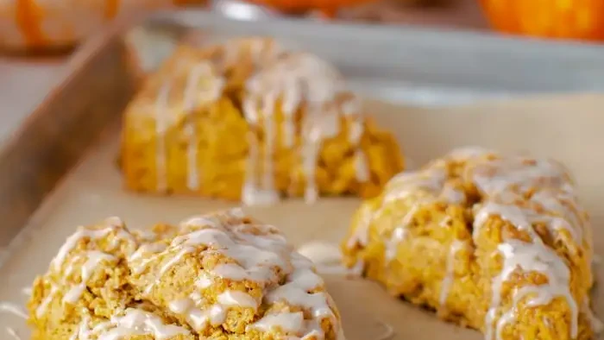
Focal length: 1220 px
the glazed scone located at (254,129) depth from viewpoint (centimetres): 45
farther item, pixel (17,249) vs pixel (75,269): pixel (17,249)
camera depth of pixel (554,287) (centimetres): 36
